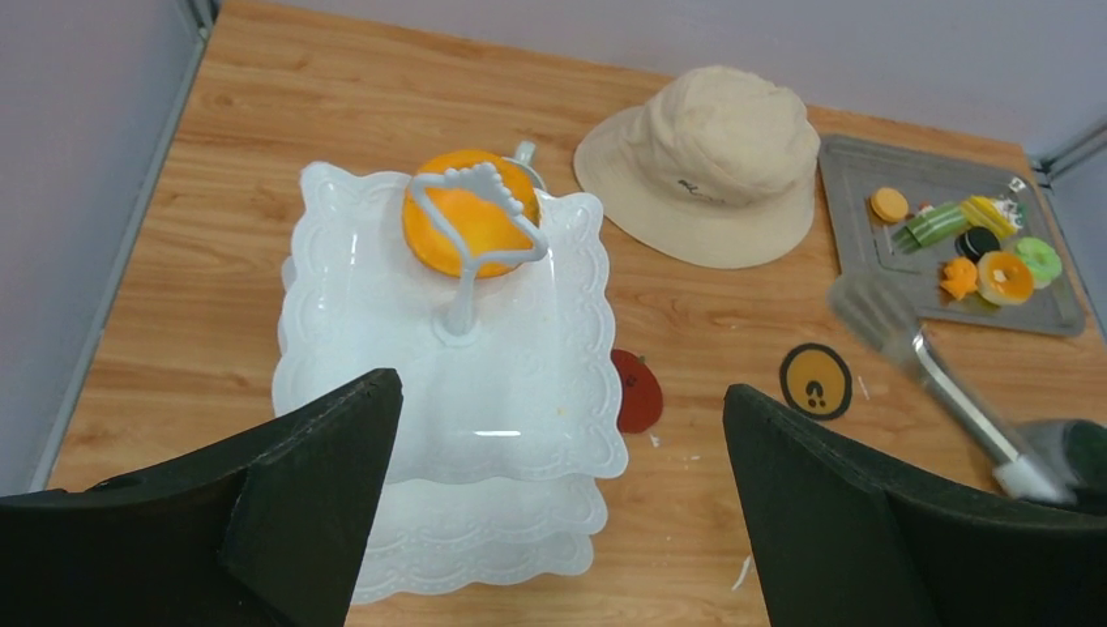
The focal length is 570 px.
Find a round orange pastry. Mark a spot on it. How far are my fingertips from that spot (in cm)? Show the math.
Where the fingertips would meet: at (561, 390), depth ≈ 14.9 cm
Round orange pastry: at (1004, 274), depth ≈ 68.2 cm
Ahead = object depth - fingertip depth = 68.2 - 14.9 = 53.3 cm
Right of the fingertips ≈ 54.1 cm
Down from the fingertips ≈ -7.3 cm
Total distance = √(ahead² + right² + down²) = √(53.3² + 54.1² + (-7.3)²) = 76.3 cm
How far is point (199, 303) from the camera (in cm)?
48.8
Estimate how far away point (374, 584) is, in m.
0.416
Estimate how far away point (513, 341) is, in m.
0.262
